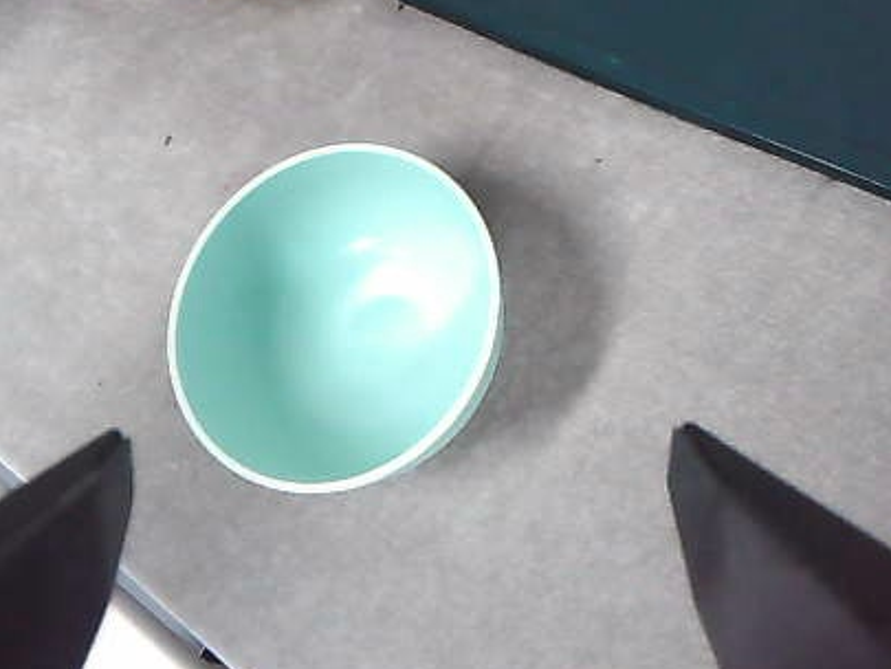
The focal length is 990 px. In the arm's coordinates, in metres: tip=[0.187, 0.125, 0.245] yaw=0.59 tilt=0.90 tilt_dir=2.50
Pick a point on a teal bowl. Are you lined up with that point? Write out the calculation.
Teal bowl: at (335, 300)
Where the gripper would land if it went straight down: (676, 620)
Offset right in the image ≈ -0.114 m
Offset up in the image ≈ 0.117 m
Image right, in the arm's axes = (cos(yaw), sin(yaw)) = (cos(0.59), sin(0.59)) = (0.831, 0.556)
Image up, in the arm's axes = (-sin(yaw), cos(yaw)) = (-0.556, 0.831)
Move = offset right × image right + offset up × image up = -0.114 × (0.831, 0.556) + 0.117 × (-0.556, 0.831) = (-0.160, 0.034) m
New position = tip + move = (0.187, 0.125) + (-0.160, 0.034) = (0.027, 0.159) m
Distance to move = √((-0.160)² + 0.034²) = 0.164 m
Lined up (within 0.02 m)? 0.164 ≥ 0.02, so no
